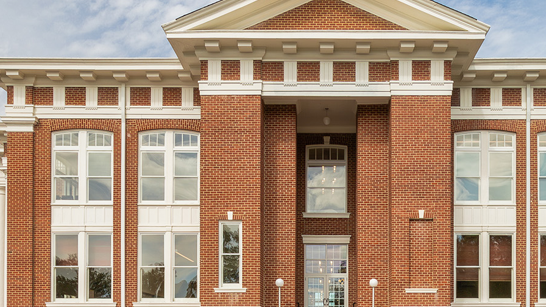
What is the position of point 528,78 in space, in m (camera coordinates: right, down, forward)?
(8.35, -2.44, 26.27)

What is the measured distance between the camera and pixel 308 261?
2817 centimetres

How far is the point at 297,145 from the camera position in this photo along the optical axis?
94.3 feet

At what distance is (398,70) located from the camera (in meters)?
24.8

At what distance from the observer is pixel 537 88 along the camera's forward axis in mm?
26616

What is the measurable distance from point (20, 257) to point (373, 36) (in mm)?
13366

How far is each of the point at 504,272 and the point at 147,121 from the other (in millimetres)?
12790

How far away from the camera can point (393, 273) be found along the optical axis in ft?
79.6

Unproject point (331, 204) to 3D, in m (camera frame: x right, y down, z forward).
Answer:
(2.05, 1.79, 28.42)

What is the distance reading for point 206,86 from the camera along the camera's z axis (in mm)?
25128

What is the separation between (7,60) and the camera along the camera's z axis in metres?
27.1

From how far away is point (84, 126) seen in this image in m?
27.7

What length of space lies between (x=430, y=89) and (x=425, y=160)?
2.17 m

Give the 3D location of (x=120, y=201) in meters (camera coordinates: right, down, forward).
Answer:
(-4.99, 1.57, 27.45)

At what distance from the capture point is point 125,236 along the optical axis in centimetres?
2732

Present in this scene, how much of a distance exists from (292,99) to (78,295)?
947 centimetres

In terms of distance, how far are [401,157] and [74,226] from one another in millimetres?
11034

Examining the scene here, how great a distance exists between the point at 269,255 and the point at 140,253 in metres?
4.51
